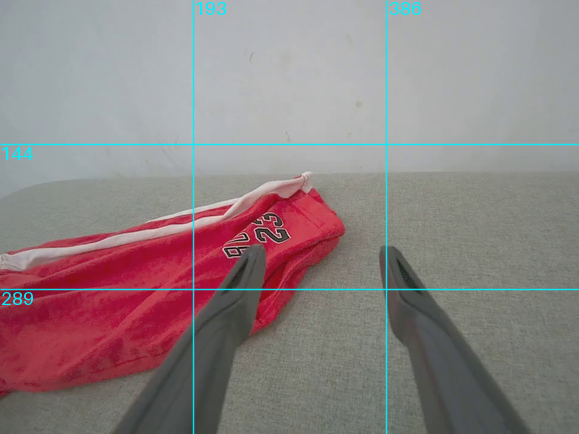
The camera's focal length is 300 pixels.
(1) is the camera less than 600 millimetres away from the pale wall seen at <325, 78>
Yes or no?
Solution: Yes
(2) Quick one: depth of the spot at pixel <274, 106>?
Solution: 482 millimetres
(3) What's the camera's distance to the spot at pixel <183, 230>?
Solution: 270 millimetres
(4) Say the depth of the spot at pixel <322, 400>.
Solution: 165 millimetres
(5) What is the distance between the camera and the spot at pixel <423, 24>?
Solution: 348 millimetres
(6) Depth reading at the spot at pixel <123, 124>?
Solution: 598 millimetres
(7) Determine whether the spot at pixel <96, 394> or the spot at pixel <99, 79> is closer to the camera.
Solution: The spot at pixel <96, 394>
